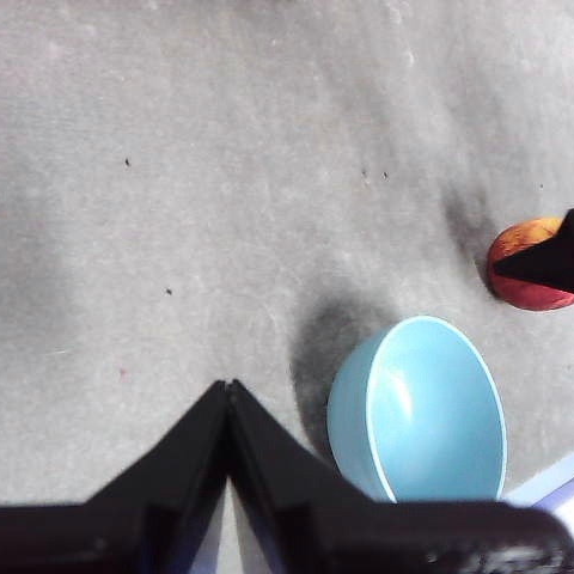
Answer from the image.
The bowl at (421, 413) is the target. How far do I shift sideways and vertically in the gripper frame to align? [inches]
5.1 inches to the right and 5.3 inches down
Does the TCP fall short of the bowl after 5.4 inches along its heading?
yes
